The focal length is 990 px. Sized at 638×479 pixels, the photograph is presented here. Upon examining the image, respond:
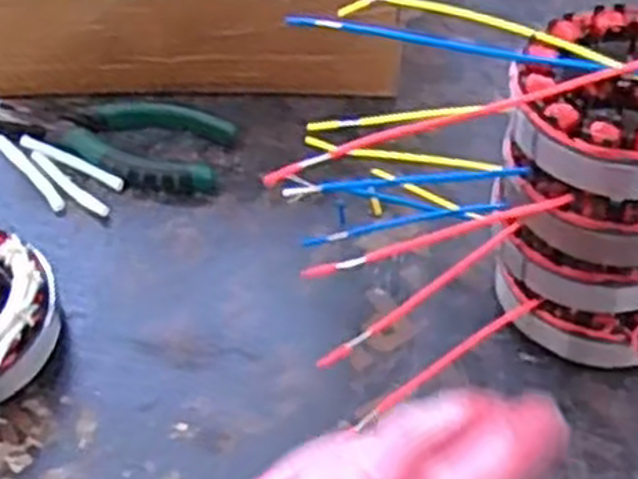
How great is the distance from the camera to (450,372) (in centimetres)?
43.0

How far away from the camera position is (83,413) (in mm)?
433

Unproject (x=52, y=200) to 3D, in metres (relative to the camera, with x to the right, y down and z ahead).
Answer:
(-0.136, -0.021, 0.499)

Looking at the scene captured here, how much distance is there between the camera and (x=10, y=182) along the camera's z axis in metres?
0.515

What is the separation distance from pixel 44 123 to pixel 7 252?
4.14 inches

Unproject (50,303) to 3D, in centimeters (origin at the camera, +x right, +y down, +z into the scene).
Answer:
(-11.8, 2.7, 43.4)

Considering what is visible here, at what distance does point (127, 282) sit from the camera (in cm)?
47.5

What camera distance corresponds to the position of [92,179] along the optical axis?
1.676ft

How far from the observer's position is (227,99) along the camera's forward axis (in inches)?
21.57

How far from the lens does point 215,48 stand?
52.7 centimetres

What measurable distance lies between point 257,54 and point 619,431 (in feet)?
0.854

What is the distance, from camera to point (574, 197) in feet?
1.210

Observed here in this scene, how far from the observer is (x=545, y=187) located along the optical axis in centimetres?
37.8

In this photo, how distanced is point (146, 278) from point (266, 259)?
58 mm

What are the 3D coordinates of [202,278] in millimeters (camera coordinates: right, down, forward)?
(-56, 17, 472)
